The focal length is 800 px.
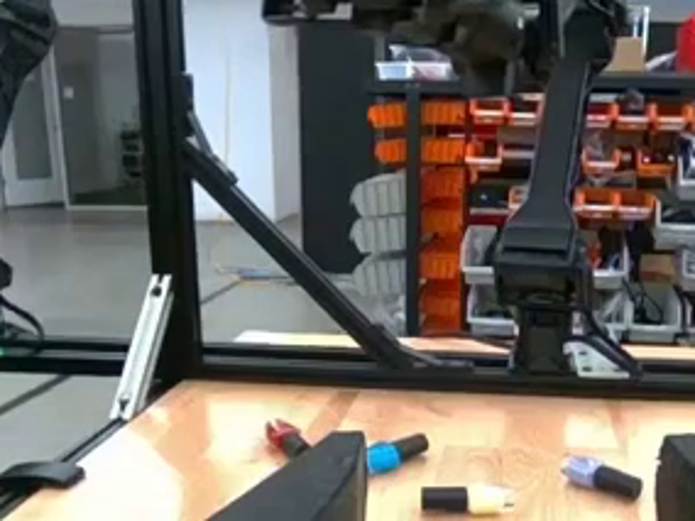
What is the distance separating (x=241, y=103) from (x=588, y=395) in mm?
4558

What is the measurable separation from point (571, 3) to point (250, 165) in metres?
4.444

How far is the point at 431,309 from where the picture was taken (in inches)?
109.19

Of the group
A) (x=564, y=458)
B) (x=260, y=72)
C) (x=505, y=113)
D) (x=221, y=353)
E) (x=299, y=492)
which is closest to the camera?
(x=299, y=492)

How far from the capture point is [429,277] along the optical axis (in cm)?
275.7

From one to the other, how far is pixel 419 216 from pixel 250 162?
2.547 meters

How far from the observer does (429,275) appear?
275.8 cm

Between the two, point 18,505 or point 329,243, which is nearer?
point 18,505

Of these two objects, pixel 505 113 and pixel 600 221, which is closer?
pixel 600 221

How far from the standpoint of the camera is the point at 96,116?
5.497m

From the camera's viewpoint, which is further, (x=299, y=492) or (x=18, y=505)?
(x=18, y=505)

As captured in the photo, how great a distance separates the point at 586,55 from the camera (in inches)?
30.04

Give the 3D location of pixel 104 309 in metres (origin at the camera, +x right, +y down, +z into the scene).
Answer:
(-0.945, 0.198, 3.205)

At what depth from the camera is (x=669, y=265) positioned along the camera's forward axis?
7.093 ft

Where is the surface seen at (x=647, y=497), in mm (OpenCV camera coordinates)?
(211, 166, 528)

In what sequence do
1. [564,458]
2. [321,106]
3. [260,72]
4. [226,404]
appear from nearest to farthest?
1. [564,458]
2. [226,404]
3. [321,106]
4. [260,72]

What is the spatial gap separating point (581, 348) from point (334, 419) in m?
0.266

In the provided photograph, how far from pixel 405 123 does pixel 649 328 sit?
1.085 metres

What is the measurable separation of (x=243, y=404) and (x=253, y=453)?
115 mm

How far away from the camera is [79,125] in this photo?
550.8 centimetres

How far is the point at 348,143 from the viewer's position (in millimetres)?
4148

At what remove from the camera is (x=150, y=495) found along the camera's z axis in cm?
57.2

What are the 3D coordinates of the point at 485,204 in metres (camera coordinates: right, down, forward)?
(0.457, -0.182, 2.587)
